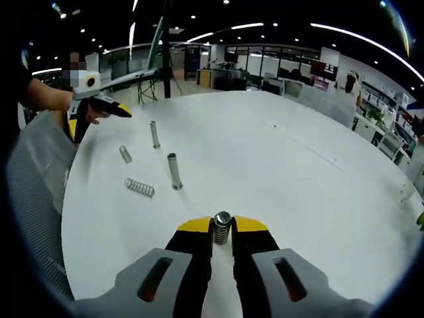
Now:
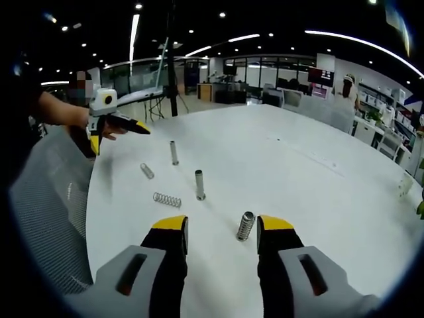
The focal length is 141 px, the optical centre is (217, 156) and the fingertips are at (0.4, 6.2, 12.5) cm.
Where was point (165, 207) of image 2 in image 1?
[137, 196]
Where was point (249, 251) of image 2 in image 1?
[226, 257]
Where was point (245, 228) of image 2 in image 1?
[219, 231]
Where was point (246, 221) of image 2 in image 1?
[218, 225]
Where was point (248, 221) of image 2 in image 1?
[221, 225]
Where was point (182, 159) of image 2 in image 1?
[165, 143]
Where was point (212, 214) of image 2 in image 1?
[187, 207]
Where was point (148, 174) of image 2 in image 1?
[126, 158]
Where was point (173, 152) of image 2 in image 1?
[154, 134]
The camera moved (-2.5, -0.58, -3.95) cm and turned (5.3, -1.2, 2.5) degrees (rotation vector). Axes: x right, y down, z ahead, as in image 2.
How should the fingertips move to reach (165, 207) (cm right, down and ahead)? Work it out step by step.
Match in image 1: (137, 196)
Lens distortion: too large to triangulate
Depth ≈ 21.6 cm
Right of the camera ≈ -8.9 cm
Down from the camera ≈ 8.7 cm
Offset = (right, down, depth) − fingertips = (-8.9, 8.7, 21.6) − (0.4, 6.2, 12.5) = (-9.3, 2.5, 9.1) cm
Would the fingertips close on that exact spot? no
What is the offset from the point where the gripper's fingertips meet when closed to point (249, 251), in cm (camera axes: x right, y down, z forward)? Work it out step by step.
Match in image 1: (226, 257)
Lens distortion: significant, but it mostly cancels in the depth
With the camera's turn undone = (226, 257) rotated by (-5.3, 1.2, -2.5) degrees = (235, 278)
Shift in y = 278 − 251 = 27 px
Pixels from centre = 278 − 156 = 122 px
Depth = (focal length × move down − pixels from centre × move ahead) ÷ shift = (141 × (-0.58) − 122 × (-3.95)) ÷ 27 = (-81.78 − (-481.9)) ÷ 27 = 400.12 ÷ 27 = 14.8 cm
Right of the camera ≈ 4.1 cm
Down from the camera ≈ 12.3 cm
Offset = (right, down, depth) − fingertips = (4.1, 12.3, 14.8) − (0.4, 6.2, 12.5) = (3.7, 6.1, 2.3) cm
Would the fingertips close on that exact spot? no
